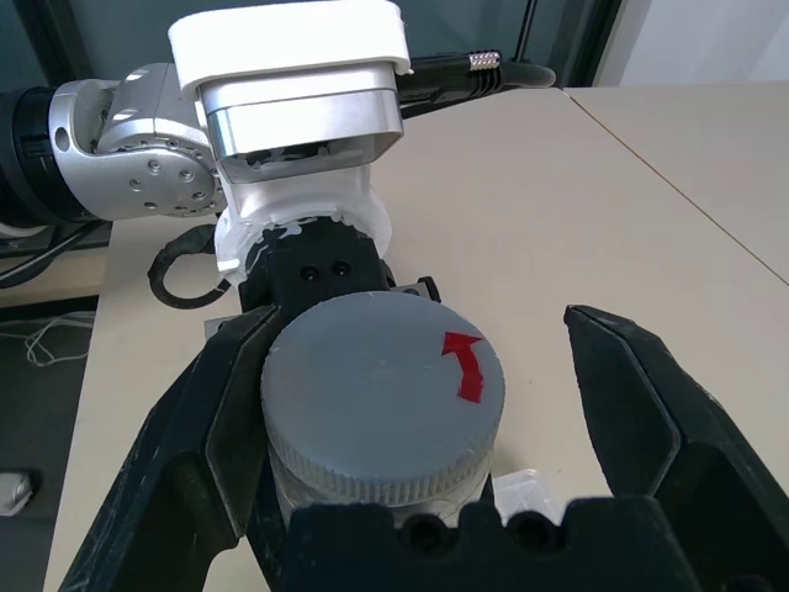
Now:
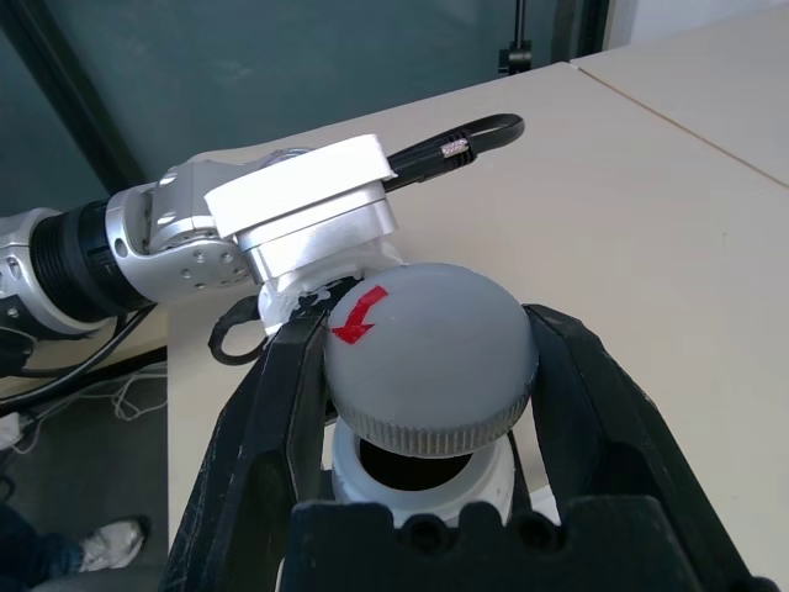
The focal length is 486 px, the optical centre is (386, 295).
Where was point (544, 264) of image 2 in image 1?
[510, 277]
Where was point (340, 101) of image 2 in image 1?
hidden
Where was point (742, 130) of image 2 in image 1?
[712, 188]
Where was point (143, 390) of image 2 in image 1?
[63, 337]
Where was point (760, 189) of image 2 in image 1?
[720, 246]
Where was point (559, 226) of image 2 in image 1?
[530, 243]
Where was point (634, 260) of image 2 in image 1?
[597, 290]
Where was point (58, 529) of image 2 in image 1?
out of view
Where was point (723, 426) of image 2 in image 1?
hidden
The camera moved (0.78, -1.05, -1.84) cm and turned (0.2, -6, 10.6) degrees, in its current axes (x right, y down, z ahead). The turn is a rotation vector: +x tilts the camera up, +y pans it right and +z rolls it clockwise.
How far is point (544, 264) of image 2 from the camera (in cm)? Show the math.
In image 1: (510, 277)
Lens distortion: small
Without the rotation = (510, 277) rotated by (-0.2, 6, -10.6) degrees = (560, 250)
Parallax in x = 560 - 544 = 16 px
Pixels from centre = 560 - 386 = 174 px
Depth = (focal length * move right - pixels from centre * move ahead) / parallax = (486 * 0.78 - 174 * (-1.84)) / 16 = (379.08 - (-320.16)) / 16 = 699.24 / 16 = 43.7 cm
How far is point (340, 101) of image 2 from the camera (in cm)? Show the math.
In image 1: hidden, so can't triangulate
Depth ≈ 125.9 cm
